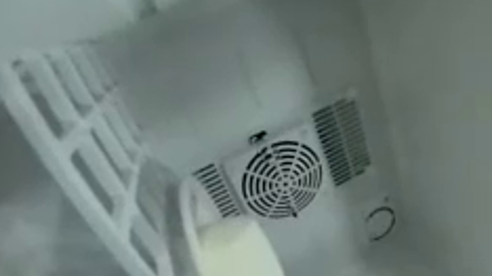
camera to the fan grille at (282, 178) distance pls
~29.6 centimeters.
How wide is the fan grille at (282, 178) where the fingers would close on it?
~7.8 centimeters.
